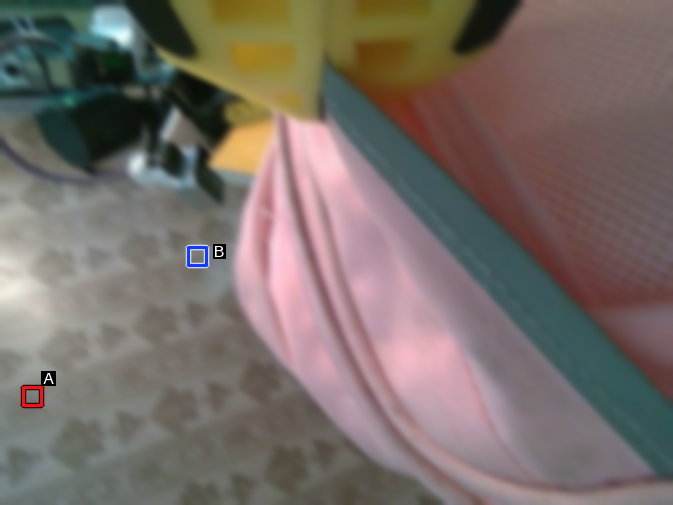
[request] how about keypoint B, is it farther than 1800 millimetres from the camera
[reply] no
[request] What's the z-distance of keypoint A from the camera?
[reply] 592 millimetres
